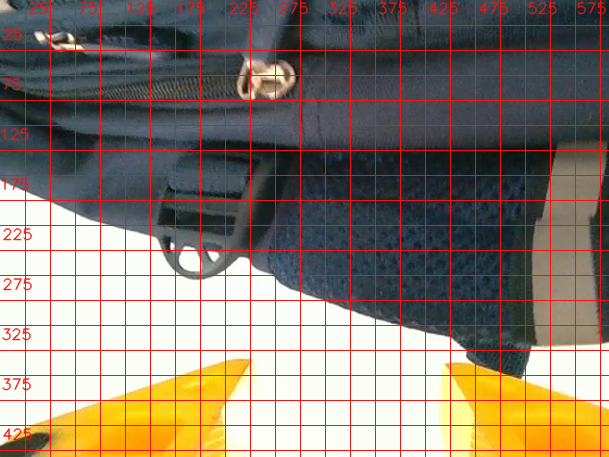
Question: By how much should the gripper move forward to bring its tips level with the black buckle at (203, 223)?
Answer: Roughly 0.050 m.

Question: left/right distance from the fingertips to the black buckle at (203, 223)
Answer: From here, 0.040 m to the left.

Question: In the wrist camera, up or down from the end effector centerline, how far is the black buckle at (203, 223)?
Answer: That's 0.006 m up, gripper frame.

